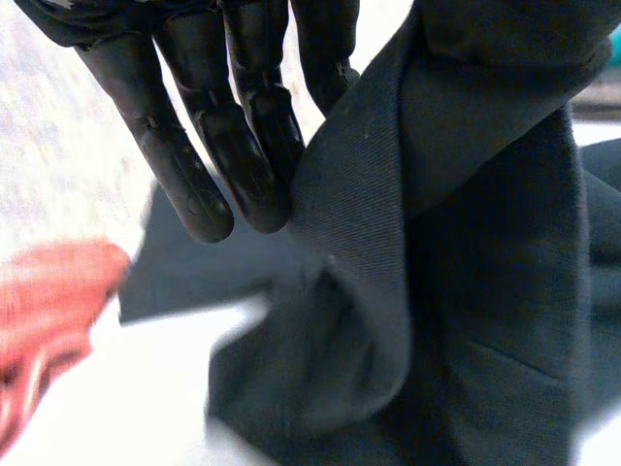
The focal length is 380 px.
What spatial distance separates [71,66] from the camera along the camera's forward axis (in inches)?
21.34

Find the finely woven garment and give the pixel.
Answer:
[466, 291]

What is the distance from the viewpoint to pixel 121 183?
0.62m

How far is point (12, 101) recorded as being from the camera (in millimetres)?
529

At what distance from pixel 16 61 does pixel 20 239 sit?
25.7cm

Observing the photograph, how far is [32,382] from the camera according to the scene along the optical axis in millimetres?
220

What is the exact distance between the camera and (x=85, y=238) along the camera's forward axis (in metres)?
0.62

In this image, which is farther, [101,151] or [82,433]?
[101,151]

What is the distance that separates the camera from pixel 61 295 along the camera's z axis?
0.30 meters

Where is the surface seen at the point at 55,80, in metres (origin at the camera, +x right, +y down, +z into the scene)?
(-0.366, -0.224, 0.541)

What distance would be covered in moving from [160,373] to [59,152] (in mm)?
488

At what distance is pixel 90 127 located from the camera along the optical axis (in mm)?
576

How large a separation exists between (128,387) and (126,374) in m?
0.01

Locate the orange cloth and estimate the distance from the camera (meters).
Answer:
(49, 311), 0.279 meters

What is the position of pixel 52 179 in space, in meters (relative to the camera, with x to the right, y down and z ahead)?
(-0.395, -0.087, 0.577)

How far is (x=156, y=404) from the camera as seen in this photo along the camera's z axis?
0.22 metres

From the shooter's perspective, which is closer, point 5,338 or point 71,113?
point 5,338

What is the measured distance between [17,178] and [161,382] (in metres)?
0.51

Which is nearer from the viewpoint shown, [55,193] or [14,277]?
[14,277]
